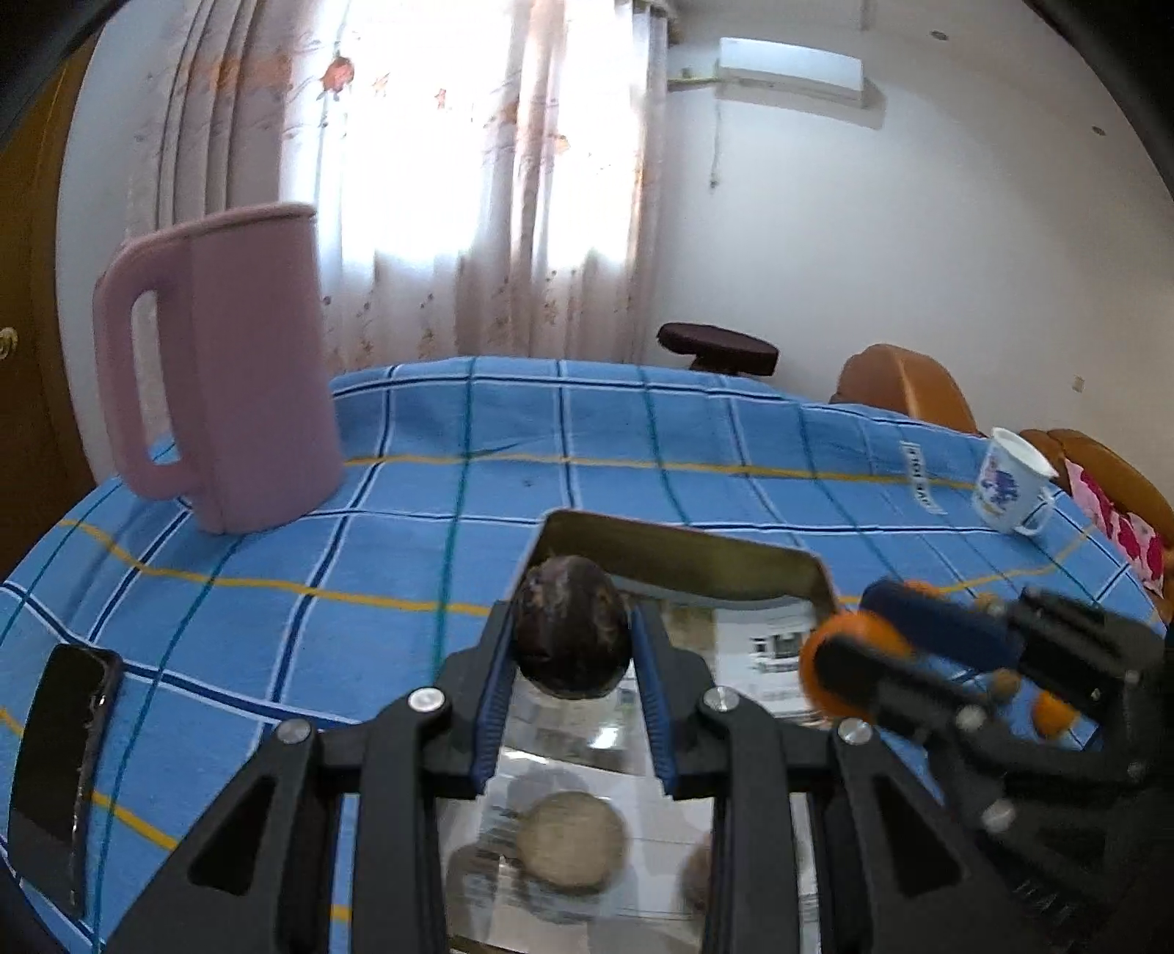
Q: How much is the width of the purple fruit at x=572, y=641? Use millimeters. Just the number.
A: 29
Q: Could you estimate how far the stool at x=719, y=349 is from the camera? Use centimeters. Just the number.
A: 188.5
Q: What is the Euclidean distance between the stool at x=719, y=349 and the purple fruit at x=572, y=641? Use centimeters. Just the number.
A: 203.4
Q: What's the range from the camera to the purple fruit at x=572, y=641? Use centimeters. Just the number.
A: 10.3
